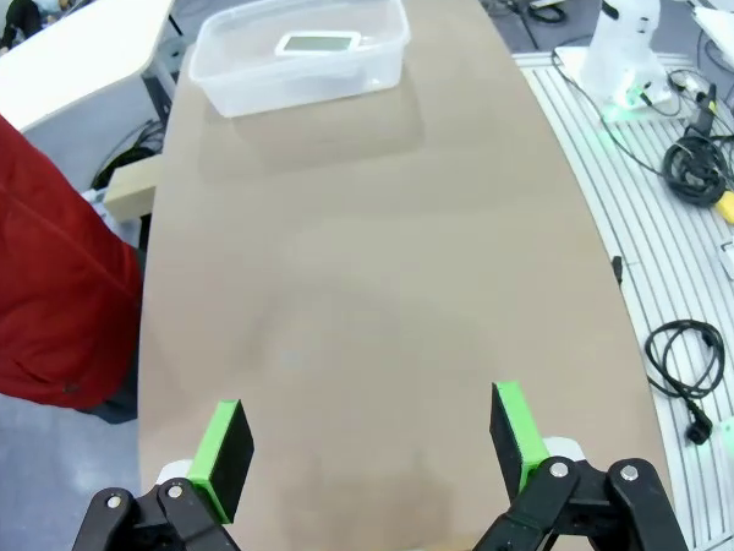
the spot at pixel column 148, row 148 depth (meters) ... 1.89
distance from camera to the spot at pixel column 505, row 195 (meters) ... 0.55
the spot at pixel column 115, row 475 camera distance (meters) ... 1.34
further back: the spot at pixel column 657, row 367 or the spot at pixel column 113, row 458 ... spot at pixel column 113, row 458
the spot at pixel column 129, row 124 depth value (meters) ... 2.05
the spot at pixel column 505, row 195 → the spot at pixel column 115, row 475 length (meters) ... 1.59
